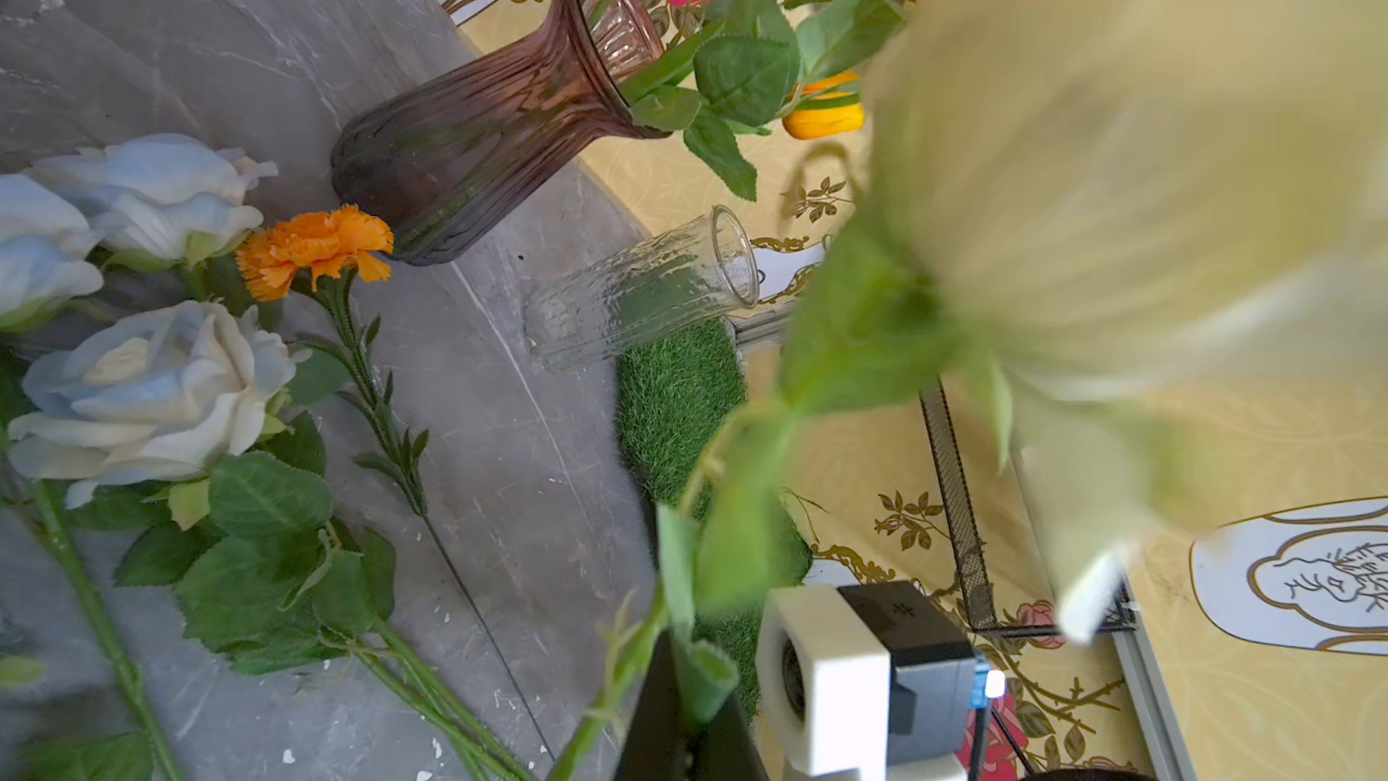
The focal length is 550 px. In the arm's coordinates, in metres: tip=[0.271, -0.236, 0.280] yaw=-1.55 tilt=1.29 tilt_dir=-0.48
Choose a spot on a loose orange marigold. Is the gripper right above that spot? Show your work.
Loose orange marigold: pixel (315, 250)
Spot straight below the gripper: (89, 686)
Error right in the image ≈ -0.001 m
Error up in the image ≈ 0.187 m
Image right, in the arm's axes = (cos(yaw), sin(yaw)) = (cos(-1.55), sin(-1.55)) = (0.021, -1.000)
Image up, in the arm's axes = (-sin(yaw), cos(yaw)) = (1.000, 0.021)
Move = error right × image right + error up × image up = -0.001 × (0.021, -1.000) + 0.187 × (1.000, 0.021) = (0.187, 0.005) m
Target = tip + move = (0.271, -0.236) + (0.187, 0.005) = (0.458, -0.231) m
Length of the move = √(0.187² + 0.005²) = 0.187 m
Lined up (within 0.02 m)? 0.187 ≥ 0.02, so no
